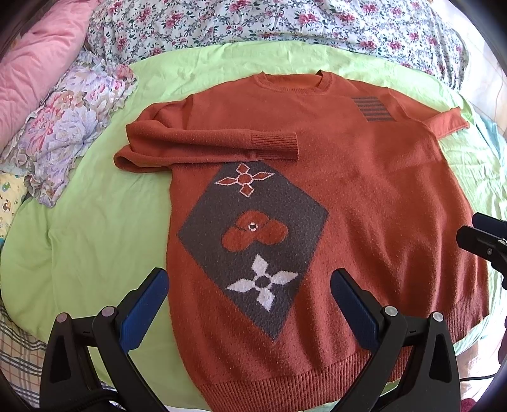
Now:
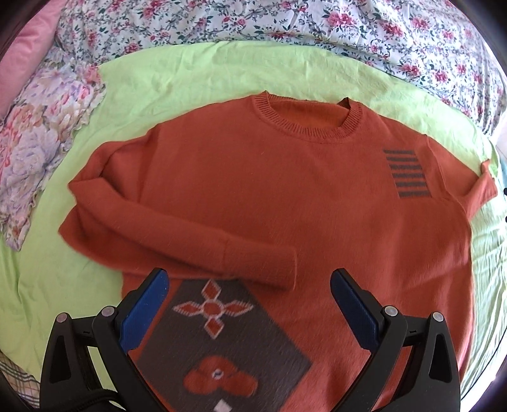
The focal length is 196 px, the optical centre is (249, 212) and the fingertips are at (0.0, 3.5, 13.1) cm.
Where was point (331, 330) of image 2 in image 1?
[335, 187]
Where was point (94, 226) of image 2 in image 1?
[148, 147]
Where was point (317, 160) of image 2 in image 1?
[303, 103]
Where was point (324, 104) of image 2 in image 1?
[304, 75]
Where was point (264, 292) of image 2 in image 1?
[280, 164]
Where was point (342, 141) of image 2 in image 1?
[319, 94]
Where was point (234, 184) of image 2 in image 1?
[249, 117]
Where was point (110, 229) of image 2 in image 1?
[166, 142]
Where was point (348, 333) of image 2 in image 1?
[350, 191]
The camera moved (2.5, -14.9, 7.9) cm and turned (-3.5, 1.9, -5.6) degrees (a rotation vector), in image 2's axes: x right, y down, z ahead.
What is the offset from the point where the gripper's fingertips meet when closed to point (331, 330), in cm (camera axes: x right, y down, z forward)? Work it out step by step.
Same point in image 1: (335, 187)
Lens distortion: too large to triangulate
Estimated depth: about 15.2 cm
Right of the camera: about 7.9 cm
Down from the camera: about 11.3 cm
Offset = (right, down, depth) - fingertips = (7.9, 11.3, 15.2) - (0.0, 3.5, 13.1) = (7.9, 7.8, 2.1) cm
Between the fingers? no
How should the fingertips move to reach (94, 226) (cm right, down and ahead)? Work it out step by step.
Same point in image 1: (148, 147)
Lens distortion: too large to triangulate
Estimated depth: about 17.7 cm
Right of the camera: about -18.2 cm
Down from the camera: about 1.6 cm
Offset = (right, down, depth) - fingertips = (-18.2, 1.6, 17.7) - (0.0, 3.5, 13.1) = (-18.2, -1.9, 4.6) cm
Between the fingers? no
